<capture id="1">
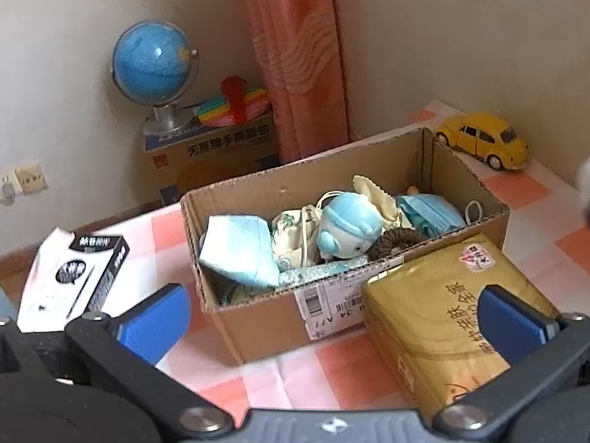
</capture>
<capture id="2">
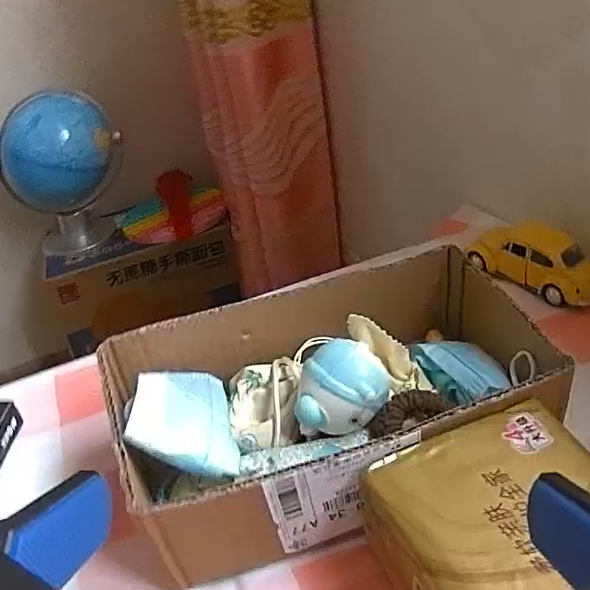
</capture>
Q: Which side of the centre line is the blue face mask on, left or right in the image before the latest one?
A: Right.
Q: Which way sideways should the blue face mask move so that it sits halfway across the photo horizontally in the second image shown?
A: Left.
